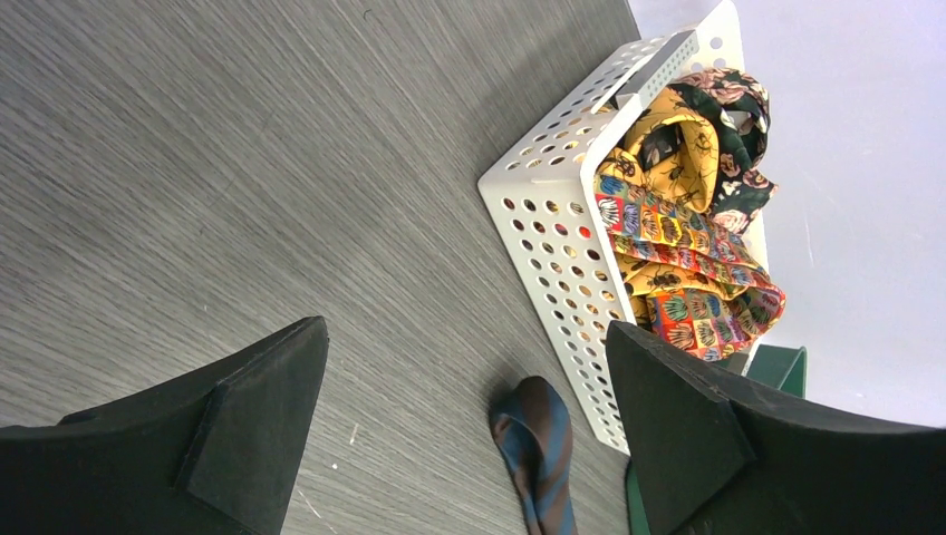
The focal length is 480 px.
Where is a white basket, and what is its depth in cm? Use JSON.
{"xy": [537, 192], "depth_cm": 25.0}
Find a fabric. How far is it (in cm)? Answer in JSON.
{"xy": [530, 422], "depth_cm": 29.6}
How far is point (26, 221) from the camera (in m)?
0.153
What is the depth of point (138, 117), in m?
0.170
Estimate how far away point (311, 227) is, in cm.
22.0
